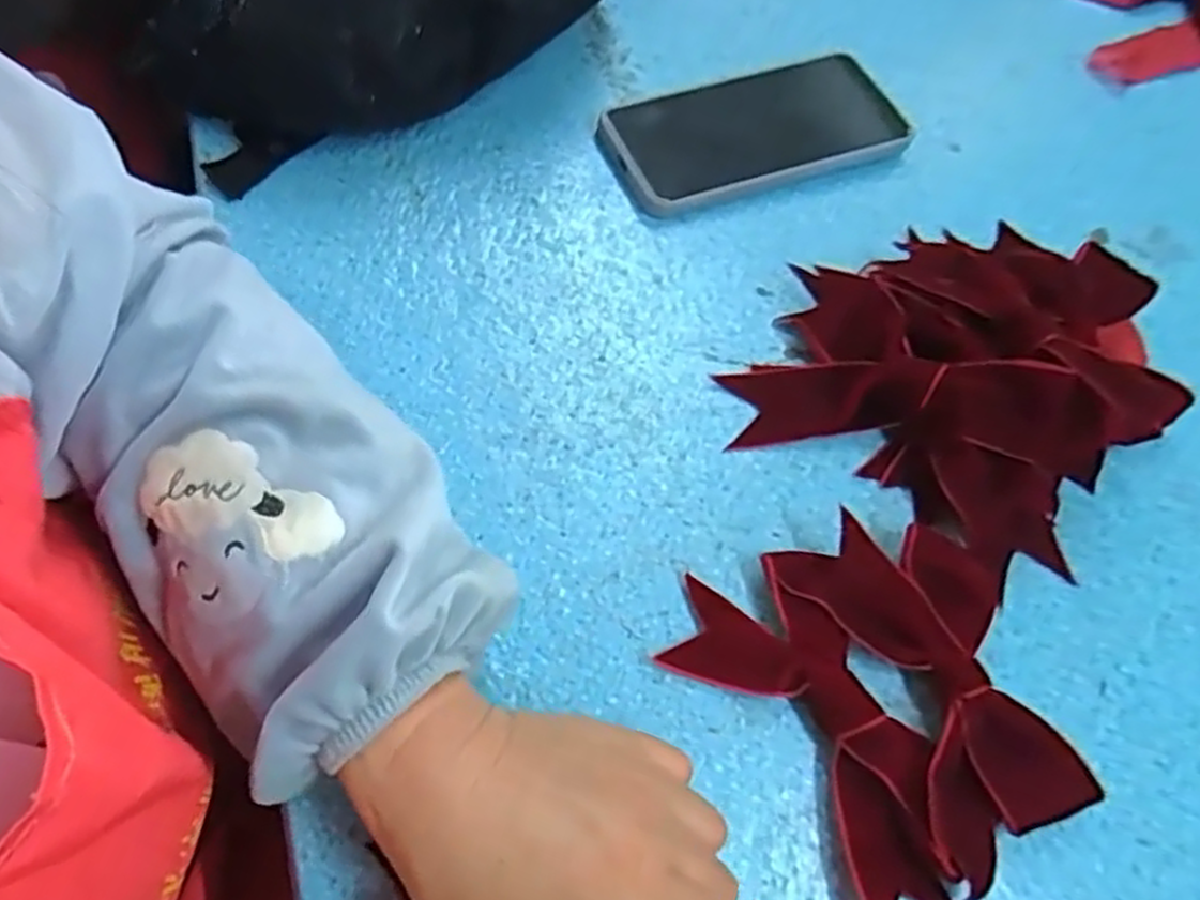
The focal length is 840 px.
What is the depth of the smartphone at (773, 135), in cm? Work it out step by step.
Edge pixels: (615, 171), (889, 99)
Physical size across the line of sight ≈ 15.8 cm
Size in the image = √((889 − 615)² + (171 − 99)²) = 283 px
Depth = focal length × physical size / size in the image = 840 × 15.8 / 283 = 46.9 cm
